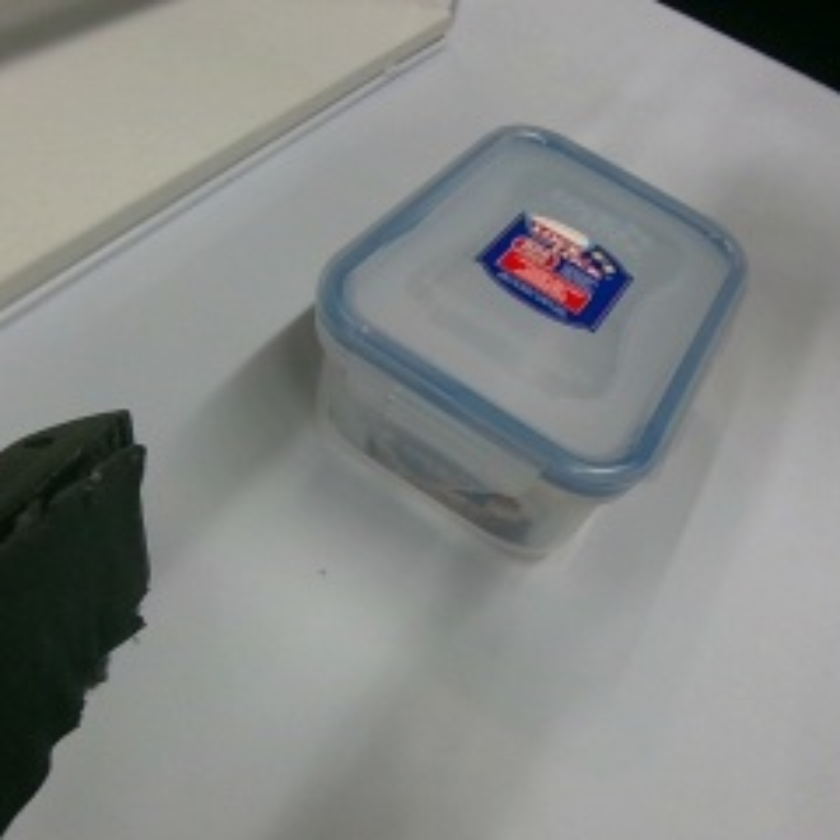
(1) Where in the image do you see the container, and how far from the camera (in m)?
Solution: 533,330, 0.189 m
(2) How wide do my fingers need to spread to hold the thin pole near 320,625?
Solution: The camera can't see the thin pole from here.
